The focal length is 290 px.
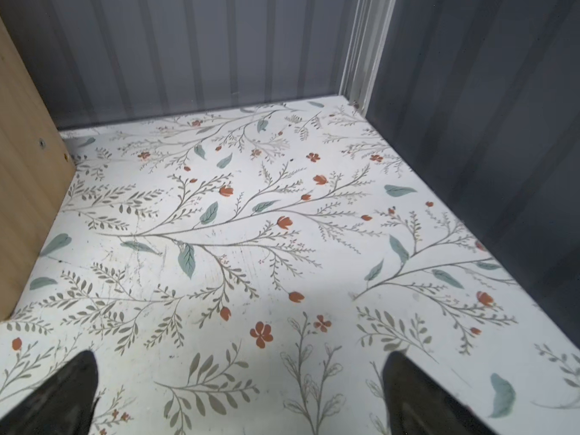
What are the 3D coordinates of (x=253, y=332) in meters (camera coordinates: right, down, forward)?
(-0.029, 0.079, 0.215)

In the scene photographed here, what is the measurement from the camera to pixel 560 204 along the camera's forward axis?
276mm

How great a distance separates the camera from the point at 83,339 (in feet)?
0.64

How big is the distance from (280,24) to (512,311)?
15.81 inches

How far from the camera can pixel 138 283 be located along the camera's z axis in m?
0.23

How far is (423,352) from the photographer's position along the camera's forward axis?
0.22 m

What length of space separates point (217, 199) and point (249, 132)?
127mm

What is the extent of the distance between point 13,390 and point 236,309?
0.16 m

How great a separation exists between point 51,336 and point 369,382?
227 millimetres

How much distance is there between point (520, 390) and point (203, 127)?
383mm

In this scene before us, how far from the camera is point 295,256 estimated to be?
0.860 feet

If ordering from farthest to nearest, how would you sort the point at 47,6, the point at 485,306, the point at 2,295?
the point at 47,6, the point at 485,306, the point at 2,295

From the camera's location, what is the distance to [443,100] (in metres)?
0.36

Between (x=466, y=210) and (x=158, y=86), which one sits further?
(x=158, y=86)

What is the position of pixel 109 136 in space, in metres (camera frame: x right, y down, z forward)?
(-0.251, -0.106, 0.357)

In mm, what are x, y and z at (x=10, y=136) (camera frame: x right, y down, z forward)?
(-232, -63, 200)

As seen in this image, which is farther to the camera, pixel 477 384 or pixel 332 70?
pixel 332 70

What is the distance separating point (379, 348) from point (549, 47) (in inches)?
10.17

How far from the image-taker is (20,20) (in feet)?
0.96

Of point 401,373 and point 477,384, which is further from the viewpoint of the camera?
point 477,384

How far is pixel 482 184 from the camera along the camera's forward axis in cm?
33.5

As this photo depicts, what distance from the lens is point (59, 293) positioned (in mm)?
212

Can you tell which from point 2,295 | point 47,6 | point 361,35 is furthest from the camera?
point 361,35
